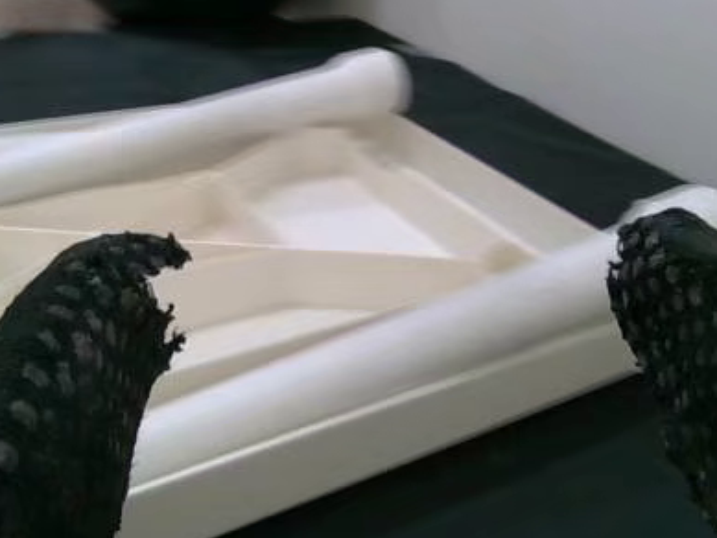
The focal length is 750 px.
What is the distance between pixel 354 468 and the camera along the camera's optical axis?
0.855 ft

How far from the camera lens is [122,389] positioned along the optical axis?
0.08 m

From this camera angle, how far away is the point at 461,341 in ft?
0.88

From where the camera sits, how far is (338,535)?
0.833ft

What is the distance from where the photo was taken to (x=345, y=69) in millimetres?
498

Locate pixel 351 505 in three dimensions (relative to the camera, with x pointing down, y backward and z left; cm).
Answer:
(8.3, -26.4, 0.3)

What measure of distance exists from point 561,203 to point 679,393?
0.43 m

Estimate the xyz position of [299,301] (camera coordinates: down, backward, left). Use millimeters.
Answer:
(15, -339, 27)

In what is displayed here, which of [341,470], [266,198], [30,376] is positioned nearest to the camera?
[30,376]

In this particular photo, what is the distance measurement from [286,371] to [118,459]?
174 millimetres

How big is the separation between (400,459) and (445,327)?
0.05 m

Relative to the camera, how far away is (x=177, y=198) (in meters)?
0.41

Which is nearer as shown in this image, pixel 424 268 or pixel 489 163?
pixel 424 268

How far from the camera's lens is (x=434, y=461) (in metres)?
0.29

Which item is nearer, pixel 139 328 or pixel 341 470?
pixel 139 328

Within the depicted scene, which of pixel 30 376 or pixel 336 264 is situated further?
pixel 336 264

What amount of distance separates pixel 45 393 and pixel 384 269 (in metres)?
0.28

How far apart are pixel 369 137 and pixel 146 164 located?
15.9 cm

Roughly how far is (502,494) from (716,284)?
0.21 meters

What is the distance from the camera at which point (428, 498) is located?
271 millimetres

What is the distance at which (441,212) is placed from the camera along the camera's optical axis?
16.94 inches

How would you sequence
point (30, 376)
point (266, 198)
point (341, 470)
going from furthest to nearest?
point (266, 198) → point (341, 470) → point (30, 376)

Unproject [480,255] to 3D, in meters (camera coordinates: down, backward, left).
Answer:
(-0.007, -0.399, -0.064)
